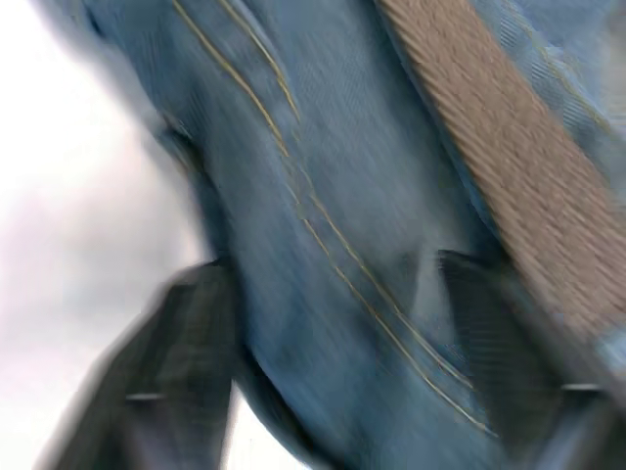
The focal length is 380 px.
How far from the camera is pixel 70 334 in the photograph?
4.04 inches

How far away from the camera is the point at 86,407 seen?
0.06m

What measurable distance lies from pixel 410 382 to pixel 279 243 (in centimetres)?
5.5

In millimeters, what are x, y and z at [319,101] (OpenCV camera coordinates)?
(2, -38, 112)

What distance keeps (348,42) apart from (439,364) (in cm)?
10.0

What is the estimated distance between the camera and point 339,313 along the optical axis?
4.20 inches

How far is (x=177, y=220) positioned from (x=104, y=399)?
5.6 centimetres

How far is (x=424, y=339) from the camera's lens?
11.1cm

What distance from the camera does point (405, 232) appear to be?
11.5 centimetres

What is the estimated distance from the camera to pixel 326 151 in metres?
0.11

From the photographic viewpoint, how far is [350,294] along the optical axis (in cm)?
10.8

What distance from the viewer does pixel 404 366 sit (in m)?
0.11

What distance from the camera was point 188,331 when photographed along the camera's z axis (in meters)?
0.07

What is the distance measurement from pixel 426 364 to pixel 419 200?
0.05 metres

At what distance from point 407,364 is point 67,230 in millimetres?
102

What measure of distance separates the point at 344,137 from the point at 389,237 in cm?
3.2

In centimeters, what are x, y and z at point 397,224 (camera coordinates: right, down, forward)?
(2.5, -0.2, 11.5)

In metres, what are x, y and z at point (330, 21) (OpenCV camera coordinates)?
(0.005, -0.062, 0.113)
